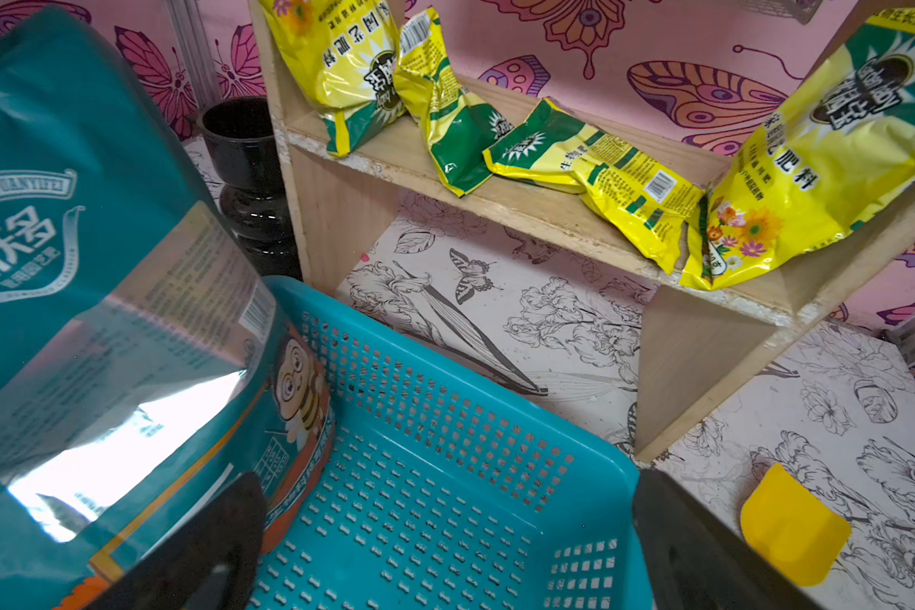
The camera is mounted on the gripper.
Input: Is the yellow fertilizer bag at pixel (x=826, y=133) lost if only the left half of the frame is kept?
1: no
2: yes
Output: 2
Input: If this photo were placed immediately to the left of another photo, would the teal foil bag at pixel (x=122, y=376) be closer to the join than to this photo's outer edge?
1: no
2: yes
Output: 1
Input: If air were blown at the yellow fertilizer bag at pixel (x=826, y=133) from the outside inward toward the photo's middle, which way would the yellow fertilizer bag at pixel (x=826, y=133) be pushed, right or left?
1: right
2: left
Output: 2
